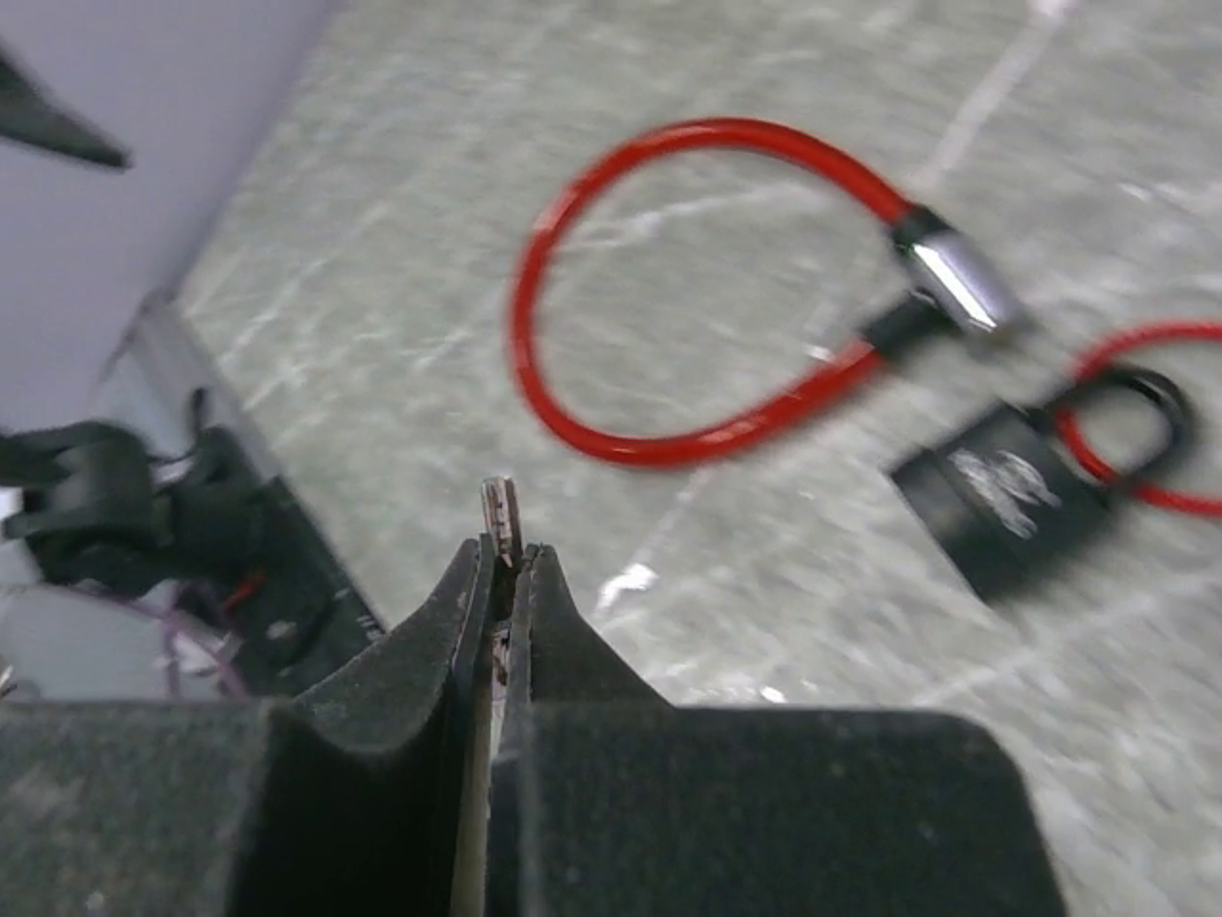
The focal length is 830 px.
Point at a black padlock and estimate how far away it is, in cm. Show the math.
Pixel: (1009, 505)
Edges: (938, 540), (1170, 378)
Size in the image = √((1170 - 938)² + (540 - 378)²) = 283 px
Physical size ≈ 8.9 cm
Distance = focal length × physical size / size in the image = 830 × 8.9 / 283 = 26.1 cm
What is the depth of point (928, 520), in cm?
28.4
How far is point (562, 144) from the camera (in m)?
0.469
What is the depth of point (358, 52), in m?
0.619
